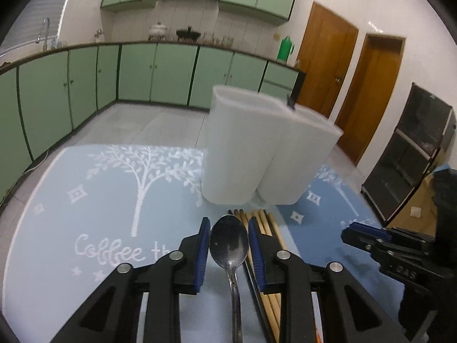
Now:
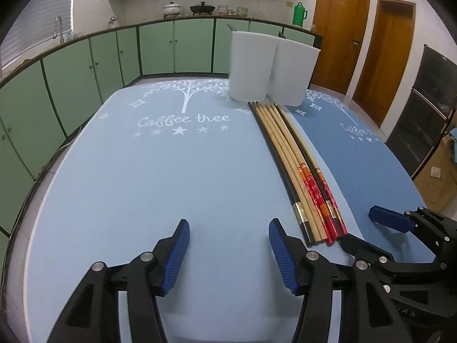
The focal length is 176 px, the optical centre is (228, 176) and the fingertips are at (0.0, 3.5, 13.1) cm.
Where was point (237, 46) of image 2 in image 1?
[225, 118]
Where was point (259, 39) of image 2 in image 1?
[260, 117]
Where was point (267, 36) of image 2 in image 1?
[270, 113]
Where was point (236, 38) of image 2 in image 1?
[223, 109]
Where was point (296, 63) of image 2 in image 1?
[307, 155]
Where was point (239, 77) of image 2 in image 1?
[220, 171]
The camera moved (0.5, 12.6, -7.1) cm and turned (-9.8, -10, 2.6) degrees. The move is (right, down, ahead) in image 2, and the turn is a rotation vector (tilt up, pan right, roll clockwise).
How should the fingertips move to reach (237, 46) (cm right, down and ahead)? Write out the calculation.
In image 1: (225, 118)
Lens distortion: too large to triangulate
Depth ≈ 20.9 cm
Right of the camera ≈ 1.3 cm
Down from the camera ≈ -19.4 cm
Offset = (right, down, depth) − fingertips = (1.3, -19.4, 20.9) − (0.0, 3.5, 13.1) = (1.3, -22.9, 7.8) cm
Between the fingers? no
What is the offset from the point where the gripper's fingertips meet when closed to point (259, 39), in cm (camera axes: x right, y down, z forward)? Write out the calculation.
In image 1: (260, 117)
Lens distortion: too large to triangulate
Depth ≈ 19.5 cm
Right of the camera ≈ 4.5 cm
Down from the camera ≈ -19.8 cm
Offset = (right, down, depth) − fingertips = (4.5, -19.8, 19.5) − (0.0, 3.5, 13.1) = (4.5, -23.3, 6.4) cm
Between the fingers? no
